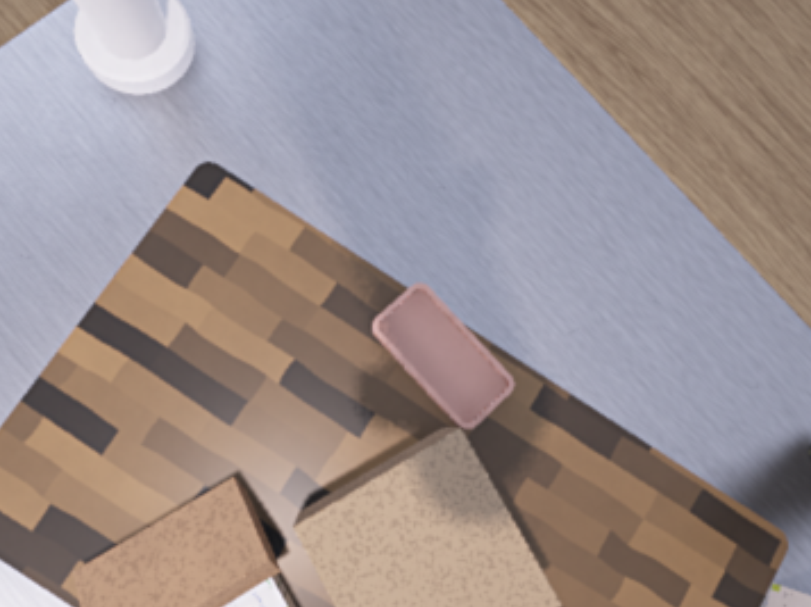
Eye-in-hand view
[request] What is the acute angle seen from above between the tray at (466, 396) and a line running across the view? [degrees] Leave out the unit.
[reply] 47
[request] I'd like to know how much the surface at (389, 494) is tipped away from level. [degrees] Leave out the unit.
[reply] 0
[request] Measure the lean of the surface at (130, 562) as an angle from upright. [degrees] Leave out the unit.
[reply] 57
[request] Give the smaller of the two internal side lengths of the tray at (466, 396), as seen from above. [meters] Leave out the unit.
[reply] 0.048
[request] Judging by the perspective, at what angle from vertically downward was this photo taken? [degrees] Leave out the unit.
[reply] 12
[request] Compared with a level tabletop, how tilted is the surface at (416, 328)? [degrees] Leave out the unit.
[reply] 0
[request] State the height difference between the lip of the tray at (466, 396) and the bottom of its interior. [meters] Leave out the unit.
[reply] 0.008
